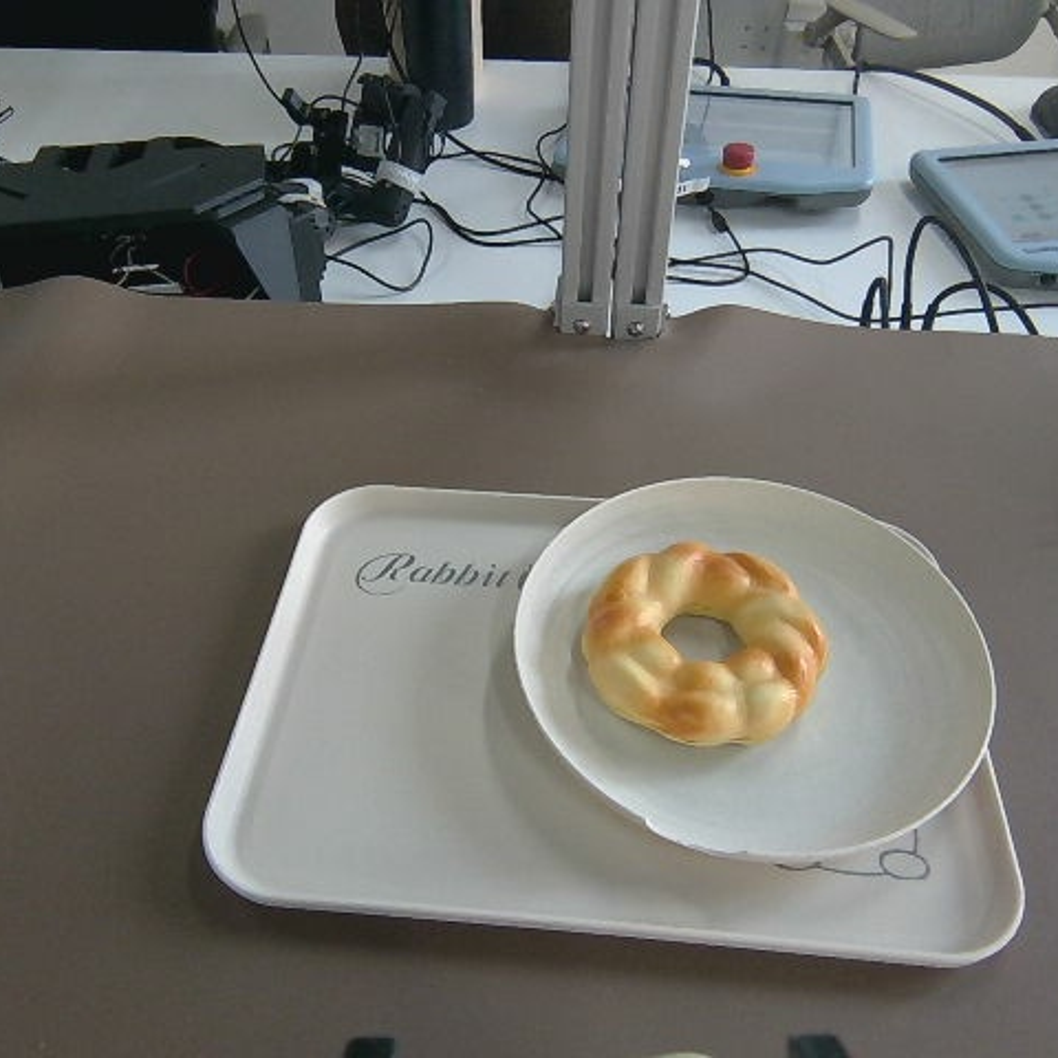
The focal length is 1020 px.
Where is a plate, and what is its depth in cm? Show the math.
Location: (887, 743)
Edges: (515, 638), (995, 702)
Span in pixels = √((995 - 515)² + (702 - 638)²) = 484 px
Real span ≈ 19.9 cm
Depth = focal length · real span / span in pixels = 1020 · 19.9 / 484 = 41.9 cm
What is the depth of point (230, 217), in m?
0.71
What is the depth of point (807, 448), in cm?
56.5
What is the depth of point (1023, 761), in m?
0.43
